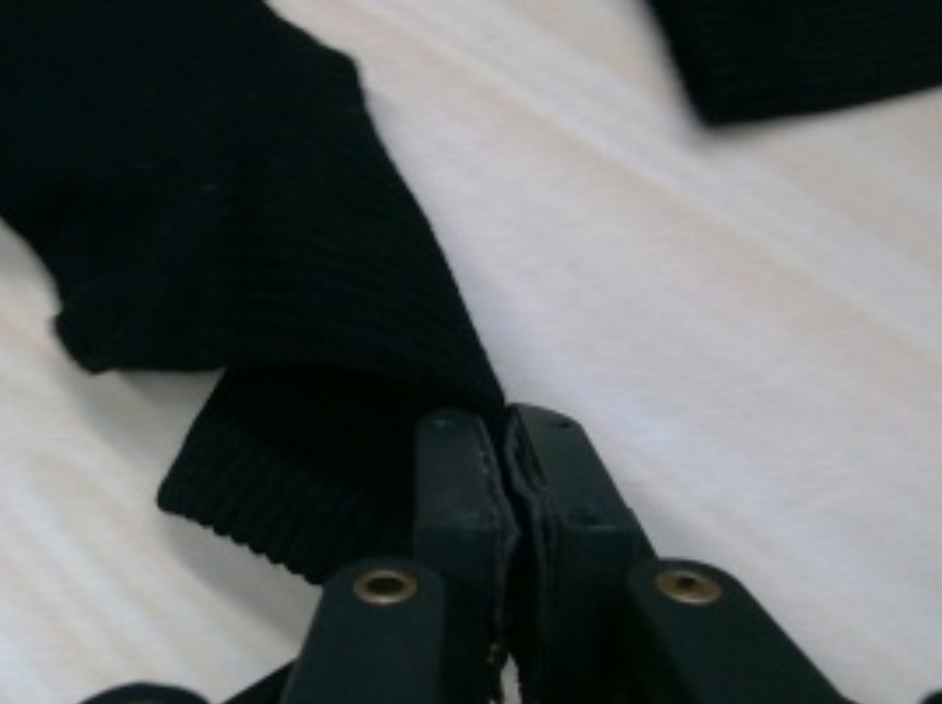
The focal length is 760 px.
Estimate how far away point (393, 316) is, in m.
0.118
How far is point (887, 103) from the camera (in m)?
0.170
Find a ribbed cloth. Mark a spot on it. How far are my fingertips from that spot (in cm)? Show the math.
Where the fingertips would meet: pixel (486, 464), depth ≈ 11.2 cm
Ribbed cloth: pixel (152, 124), depth ≈ 16.4 cm
Forward = object depth − fingertip depth = 16.4 − 11.2 = 5.2 cm
Right of the fingertips ≈ -6.8 cm
Down from the fingertips ≈ -7.0 cm
Straight-line distance = √(forward² + right² + down²) = √(5.2² + (-6.8)² + (-7.0)²) = 11.1 cm
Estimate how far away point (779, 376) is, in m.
0.149
